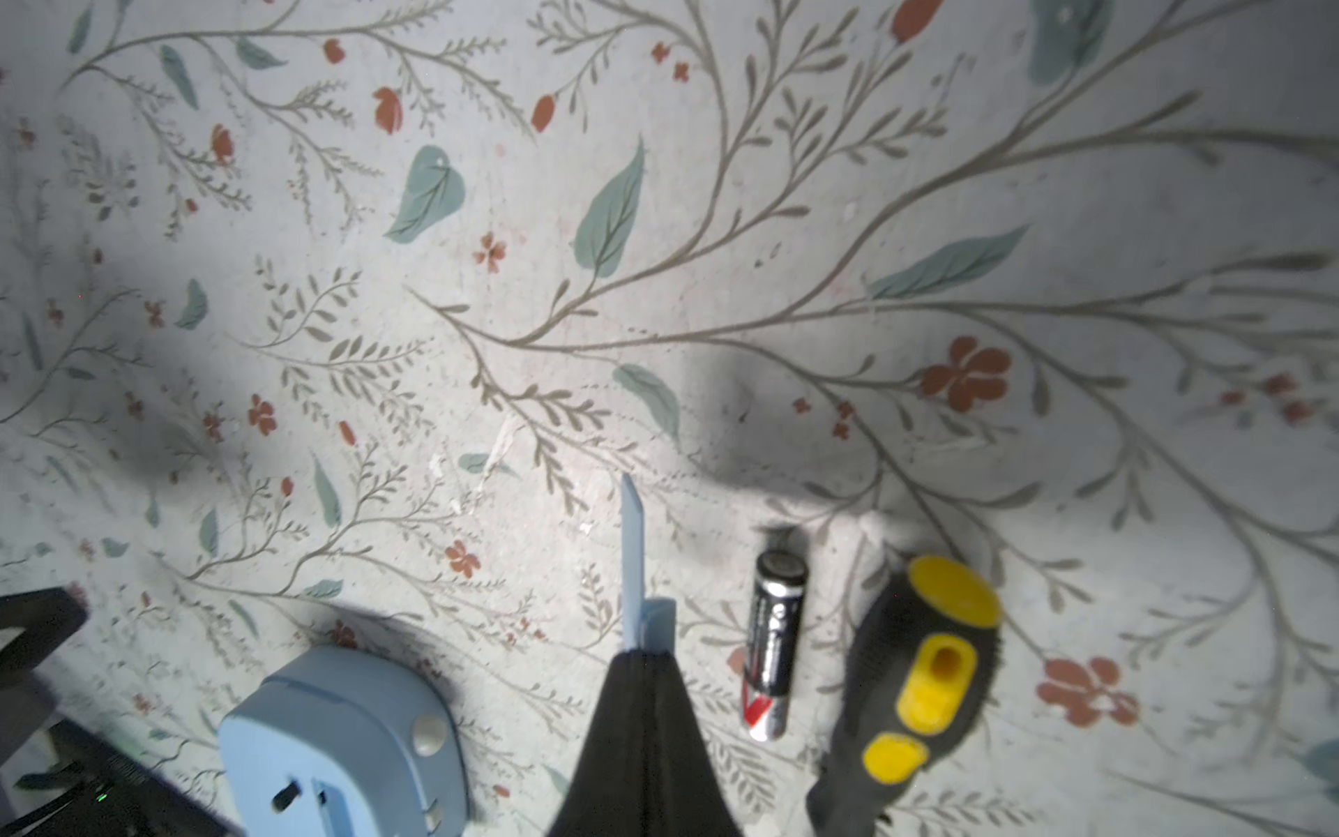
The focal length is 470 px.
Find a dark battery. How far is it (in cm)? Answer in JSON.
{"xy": [778, 573], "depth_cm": 12.0}
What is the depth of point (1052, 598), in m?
0.109
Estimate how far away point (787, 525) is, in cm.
12.8
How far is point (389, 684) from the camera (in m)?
0.192
